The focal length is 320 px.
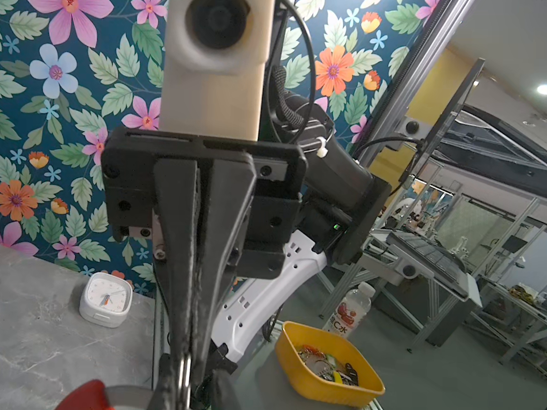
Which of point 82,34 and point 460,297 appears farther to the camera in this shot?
point 460,297

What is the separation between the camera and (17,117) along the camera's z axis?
524mm

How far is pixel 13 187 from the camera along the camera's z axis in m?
0.560

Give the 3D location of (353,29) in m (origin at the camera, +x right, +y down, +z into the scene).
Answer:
(0.145, -0.322, 0.682)

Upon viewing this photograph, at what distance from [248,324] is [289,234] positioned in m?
0.302

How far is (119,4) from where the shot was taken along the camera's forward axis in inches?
20.74

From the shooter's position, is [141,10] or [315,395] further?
[315,395]

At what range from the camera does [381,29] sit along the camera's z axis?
2.301 ft

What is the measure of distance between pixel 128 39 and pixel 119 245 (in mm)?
410

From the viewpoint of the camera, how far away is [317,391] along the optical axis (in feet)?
2.258

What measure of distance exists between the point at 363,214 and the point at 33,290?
1.842 feet

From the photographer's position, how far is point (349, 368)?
2.814 feet

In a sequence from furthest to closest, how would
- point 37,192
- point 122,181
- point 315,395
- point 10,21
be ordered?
point 315,395
point 37,192
point 10,21
point 122,181

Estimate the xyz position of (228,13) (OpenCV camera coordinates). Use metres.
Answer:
(-0.015, -0.058, 0.103)

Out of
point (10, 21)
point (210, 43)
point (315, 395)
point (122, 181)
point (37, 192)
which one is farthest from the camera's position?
point (315, 395)

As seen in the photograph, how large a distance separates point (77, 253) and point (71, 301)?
157mm

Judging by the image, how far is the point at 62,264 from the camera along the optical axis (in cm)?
64.6

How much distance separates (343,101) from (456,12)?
0.240m

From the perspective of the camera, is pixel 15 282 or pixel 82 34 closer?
pixel 15 282

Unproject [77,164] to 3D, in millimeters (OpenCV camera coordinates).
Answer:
(-407, -79, 591)

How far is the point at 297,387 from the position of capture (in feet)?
2.262

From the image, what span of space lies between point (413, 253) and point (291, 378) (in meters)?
0.340

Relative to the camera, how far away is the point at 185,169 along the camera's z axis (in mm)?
138
